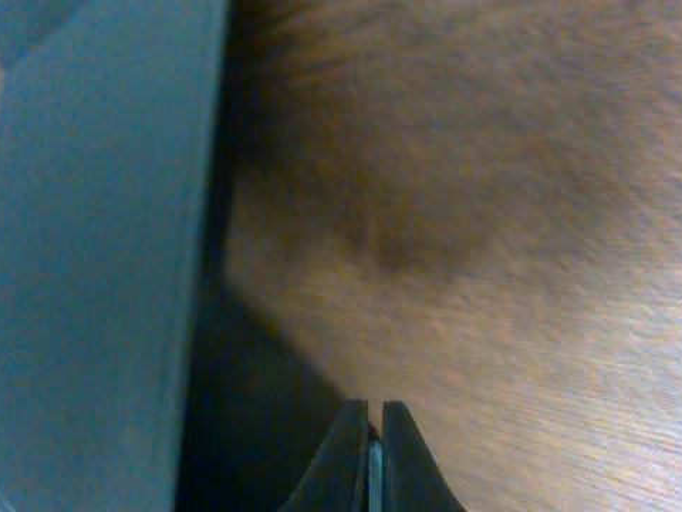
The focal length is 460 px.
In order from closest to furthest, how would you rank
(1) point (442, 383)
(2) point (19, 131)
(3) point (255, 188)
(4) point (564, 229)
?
(4) point (564, 229)
(1) point (442, 383)
(3) point (255, 188)
(2) point (19, 131)

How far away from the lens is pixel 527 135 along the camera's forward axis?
0.306ft

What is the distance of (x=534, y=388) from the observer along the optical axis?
0.367 ft

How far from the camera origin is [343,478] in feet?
0.20

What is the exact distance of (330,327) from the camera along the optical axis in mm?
155

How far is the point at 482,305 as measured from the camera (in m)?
0.11

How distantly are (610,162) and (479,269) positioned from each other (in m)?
0.04

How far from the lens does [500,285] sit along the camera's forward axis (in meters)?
0.11

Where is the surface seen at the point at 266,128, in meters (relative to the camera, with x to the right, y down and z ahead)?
(-0.022, -0.039, 0.143)

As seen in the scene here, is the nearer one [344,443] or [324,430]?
[344,443]

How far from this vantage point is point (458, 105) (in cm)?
10.1

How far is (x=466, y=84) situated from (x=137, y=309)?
3.72 inches

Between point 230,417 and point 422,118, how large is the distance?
0.573 feet

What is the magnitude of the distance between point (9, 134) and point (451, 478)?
242 millimetres

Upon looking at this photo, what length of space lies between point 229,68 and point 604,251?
0.12 meters

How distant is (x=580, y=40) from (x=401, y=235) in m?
0.06

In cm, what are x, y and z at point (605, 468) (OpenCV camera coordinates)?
(6.4, 5.1, 10.6)

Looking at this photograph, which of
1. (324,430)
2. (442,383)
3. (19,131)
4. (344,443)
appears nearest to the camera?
(344,443)

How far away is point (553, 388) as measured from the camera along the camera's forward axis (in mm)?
109

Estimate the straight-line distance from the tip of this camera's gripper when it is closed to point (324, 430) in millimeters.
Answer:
89

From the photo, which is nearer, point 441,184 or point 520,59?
point 520,59

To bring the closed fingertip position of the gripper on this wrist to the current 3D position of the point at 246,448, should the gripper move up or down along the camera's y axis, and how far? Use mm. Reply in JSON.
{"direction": "down", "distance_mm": 58}

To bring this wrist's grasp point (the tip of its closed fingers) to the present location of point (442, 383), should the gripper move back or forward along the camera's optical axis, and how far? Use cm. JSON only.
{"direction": "forward", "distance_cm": 3.7}

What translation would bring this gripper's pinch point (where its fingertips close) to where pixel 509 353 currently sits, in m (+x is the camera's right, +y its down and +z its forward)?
(0.036, -0.010, 0.019)

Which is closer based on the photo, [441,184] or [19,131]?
[441,184]

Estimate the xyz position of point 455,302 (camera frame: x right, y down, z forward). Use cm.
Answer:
(3.0, 1.2, 11.9)

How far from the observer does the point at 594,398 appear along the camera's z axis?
10.3 centimetres
